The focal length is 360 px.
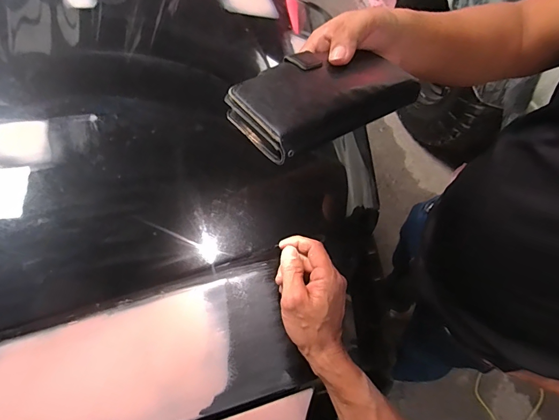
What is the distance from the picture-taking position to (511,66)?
18.89 inches

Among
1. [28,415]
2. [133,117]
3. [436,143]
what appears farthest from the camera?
[436,143]

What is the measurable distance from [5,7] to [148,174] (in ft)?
5.856

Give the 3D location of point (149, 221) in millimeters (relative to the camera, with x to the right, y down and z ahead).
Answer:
(-146, 13, 407)

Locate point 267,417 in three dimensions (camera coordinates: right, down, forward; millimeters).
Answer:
(-13, 217, 381)

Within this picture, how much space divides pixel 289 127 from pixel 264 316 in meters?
0.230

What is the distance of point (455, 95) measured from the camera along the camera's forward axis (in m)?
1.460

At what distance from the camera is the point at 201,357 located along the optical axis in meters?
0.374

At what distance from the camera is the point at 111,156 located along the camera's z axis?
0.427m

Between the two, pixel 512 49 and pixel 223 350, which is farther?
pixel 512 49

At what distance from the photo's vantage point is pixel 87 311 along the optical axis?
1.165 feet

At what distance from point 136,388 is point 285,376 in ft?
0.496

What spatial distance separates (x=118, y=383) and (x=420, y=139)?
5.804 feet

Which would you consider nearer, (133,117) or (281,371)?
(281,371)

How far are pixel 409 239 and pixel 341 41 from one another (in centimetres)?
57.4

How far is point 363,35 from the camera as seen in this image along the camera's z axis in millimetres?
334

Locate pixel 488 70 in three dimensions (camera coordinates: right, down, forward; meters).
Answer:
(0.279, -0.186, 0.486)

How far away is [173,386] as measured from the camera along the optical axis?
357 millimetres

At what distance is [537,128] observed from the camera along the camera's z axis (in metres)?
0.446

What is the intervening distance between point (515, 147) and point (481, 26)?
0.513 ft

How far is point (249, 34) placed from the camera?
1.949 ft

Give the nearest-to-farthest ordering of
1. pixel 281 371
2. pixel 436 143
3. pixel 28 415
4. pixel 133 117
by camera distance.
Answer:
pixel 28 415, pixel 281 371, pixel 133 117, pixel 436 143
